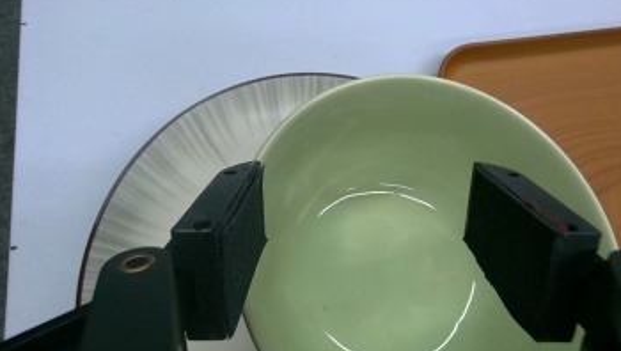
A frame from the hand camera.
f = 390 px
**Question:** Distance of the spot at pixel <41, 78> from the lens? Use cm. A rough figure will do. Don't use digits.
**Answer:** twenty centimetres

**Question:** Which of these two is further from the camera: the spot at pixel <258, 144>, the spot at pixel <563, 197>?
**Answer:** the spot at pixel <258, 144>

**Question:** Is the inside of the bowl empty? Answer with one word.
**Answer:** Yes

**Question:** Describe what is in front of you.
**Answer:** A glossy pale green bowl sits between the two dark fingers of my gripper. A plate with grey streaks and a dark rim is to its left, and part of a brown wood-look tray shows at the upper right. They are on a pale surface.

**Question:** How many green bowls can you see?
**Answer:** There is one green bowl.

